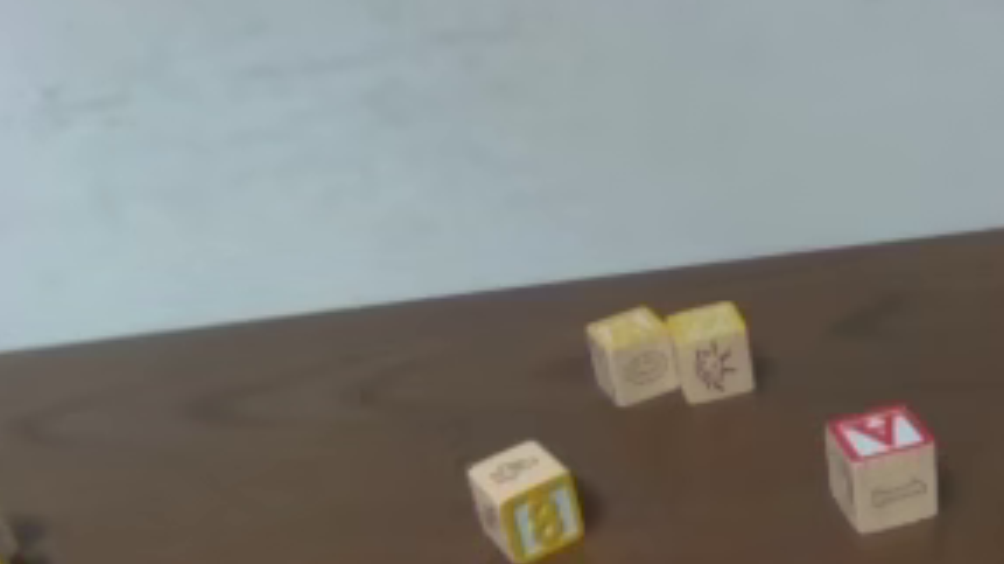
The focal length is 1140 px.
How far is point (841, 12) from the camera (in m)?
0.533
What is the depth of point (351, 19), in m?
0.573
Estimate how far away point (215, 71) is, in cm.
60.0
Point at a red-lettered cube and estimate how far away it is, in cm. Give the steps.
Position in the image: (883, 464)
Opposite edges: (872, 413), (894, 526)
Apparent span = √((894 − 872)² + (526 − 413)²) = 115 px
Physical span ≈ 3.9 cm
Depth = focal length × physical span ÷ apparent span = 1140 × 3.9 ÷ 115 = 38.7 cm
